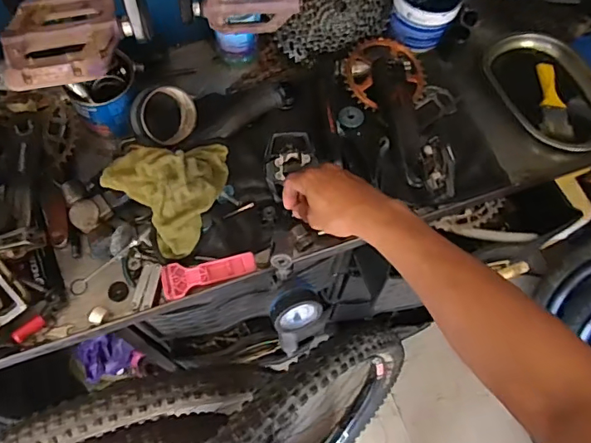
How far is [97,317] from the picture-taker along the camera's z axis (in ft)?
1.93

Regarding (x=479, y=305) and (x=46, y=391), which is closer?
(x=479, y=305)

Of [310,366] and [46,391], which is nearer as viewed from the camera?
[310,366]

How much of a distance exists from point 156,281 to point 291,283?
17.1 cm

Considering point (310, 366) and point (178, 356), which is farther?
point (178, 356)

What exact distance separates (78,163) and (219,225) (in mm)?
234

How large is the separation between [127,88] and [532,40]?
0.63 metres

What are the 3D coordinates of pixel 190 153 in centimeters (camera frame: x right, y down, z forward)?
(-13.9, -9.0, 62.6)

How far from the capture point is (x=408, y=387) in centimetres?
136.0

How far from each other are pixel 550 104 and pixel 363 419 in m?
0.81

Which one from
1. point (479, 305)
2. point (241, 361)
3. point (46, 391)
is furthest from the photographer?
point (46, 391)

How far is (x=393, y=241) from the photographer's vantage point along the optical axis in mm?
497

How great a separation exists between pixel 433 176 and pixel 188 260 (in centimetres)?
32.5

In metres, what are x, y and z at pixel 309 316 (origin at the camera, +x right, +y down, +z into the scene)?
(0.014, 0.110, 0.602)

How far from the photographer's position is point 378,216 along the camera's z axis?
1.655 ft

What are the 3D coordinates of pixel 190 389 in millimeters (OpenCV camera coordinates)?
(-166, 256, 778)

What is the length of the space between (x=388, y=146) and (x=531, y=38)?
0.32 metres

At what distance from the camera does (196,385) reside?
2.574ft

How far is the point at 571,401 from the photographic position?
369 mm

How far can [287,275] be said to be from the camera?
0.58 meters

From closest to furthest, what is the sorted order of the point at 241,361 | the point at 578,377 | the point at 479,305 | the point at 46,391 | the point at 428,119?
the point at 578,377, the point at 479,305, the point at 428,119, the point at 241,361, the point at 46,391

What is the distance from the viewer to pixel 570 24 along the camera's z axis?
2.642 feet

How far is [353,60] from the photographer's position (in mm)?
733
